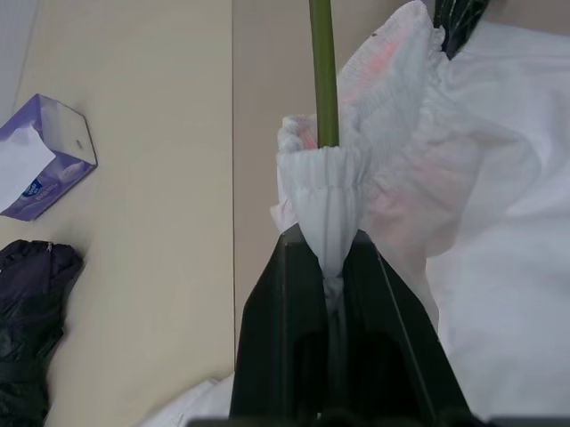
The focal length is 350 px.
How far back from the lens is the surface at 303,170? No need to be exact.
Maybe 7 cm.
Is the distance from the camera to the surface at 216,340 smaller than the distance from the camera to the surface at 33,302? (Y/N)
Y
Is the surface at 223,17 further away from the camera than the surface at 302,209? (Y/N)
Y
